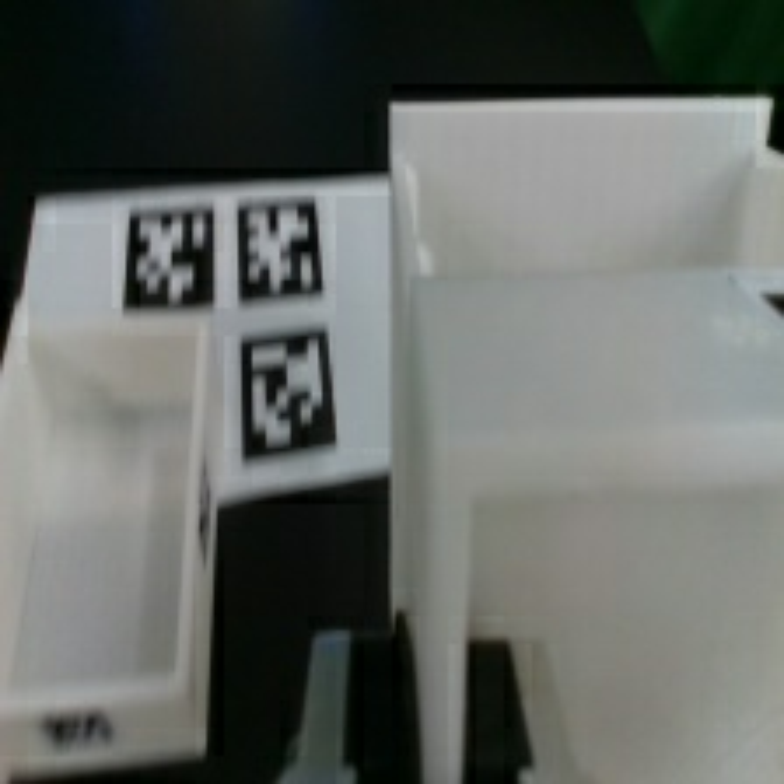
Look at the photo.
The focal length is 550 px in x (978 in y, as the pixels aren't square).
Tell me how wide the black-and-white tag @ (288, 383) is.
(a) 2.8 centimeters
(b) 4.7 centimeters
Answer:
b
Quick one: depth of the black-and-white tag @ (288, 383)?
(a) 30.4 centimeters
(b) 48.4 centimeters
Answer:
a
